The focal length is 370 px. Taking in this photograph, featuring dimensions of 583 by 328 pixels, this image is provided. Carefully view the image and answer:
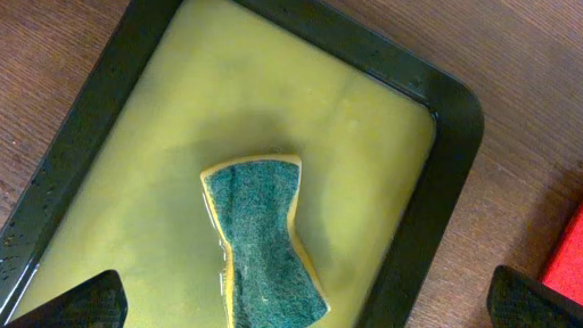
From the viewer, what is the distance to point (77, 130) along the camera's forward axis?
17.6cm

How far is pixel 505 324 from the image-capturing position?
85 mm

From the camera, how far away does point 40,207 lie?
0.18m

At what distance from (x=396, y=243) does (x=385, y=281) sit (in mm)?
24

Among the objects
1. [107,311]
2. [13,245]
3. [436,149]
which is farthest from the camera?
[436,149]

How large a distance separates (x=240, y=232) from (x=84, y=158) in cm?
8.8

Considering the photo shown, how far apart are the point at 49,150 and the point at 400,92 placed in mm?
189

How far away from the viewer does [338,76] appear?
224mm

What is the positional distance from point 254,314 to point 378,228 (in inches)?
3.53

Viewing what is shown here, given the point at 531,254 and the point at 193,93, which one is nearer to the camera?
the point at 193,93

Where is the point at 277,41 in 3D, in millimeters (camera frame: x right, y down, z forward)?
(-8, -73, 219)

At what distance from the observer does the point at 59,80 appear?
20.6cm

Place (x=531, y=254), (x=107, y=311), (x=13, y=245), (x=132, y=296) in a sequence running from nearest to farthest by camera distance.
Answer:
(x=107, y=311) < (x=13, y=245) < (x=132, y=296) < (x=531, y=254)

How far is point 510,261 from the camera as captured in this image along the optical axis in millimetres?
243

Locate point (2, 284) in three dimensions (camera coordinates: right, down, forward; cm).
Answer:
(-13.2, 5.5, 17.5)

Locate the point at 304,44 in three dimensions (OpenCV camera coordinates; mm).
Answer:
(8, -72, 221)

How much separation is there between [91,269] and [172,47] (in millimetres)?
127

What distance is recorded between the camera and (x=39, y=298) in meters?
0.20

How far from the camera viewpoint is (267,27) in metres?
0.22

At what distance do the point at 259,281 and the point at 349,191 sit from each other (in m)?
0.08

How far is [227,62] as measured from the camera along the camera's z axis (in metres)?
0.21

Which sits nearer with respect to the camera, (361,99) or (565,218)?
(361,99)

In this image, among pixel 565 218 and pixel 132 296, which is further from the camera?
pixel 565 218
